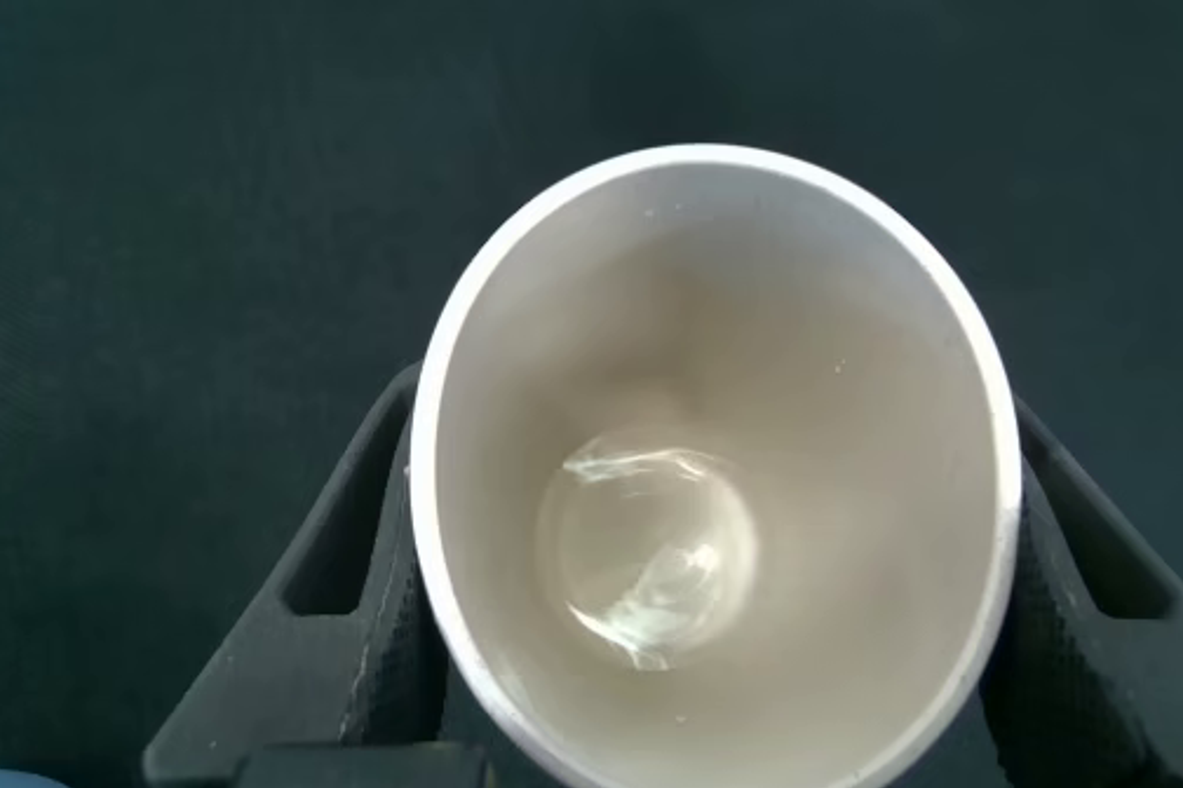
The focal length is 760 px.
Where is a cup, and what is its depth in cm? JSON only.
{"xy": [714, 458], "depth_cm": 14.3}
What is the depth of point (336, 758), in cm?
6.3
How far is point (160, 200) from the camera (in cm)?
21.3
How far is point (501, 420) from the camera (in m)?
0.106
